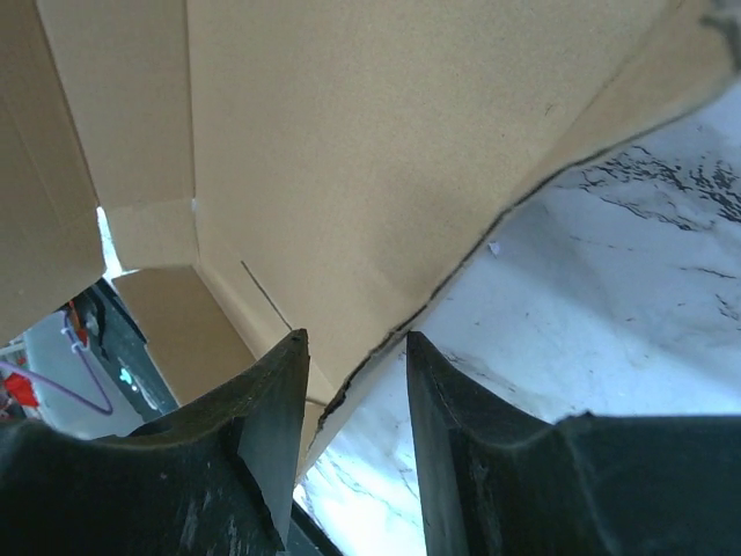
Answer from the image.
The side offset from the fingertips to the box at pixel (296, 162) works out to 32 millimetres to the left.
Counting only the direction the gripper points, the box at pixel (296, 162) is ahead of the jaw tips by 109 millimetres.
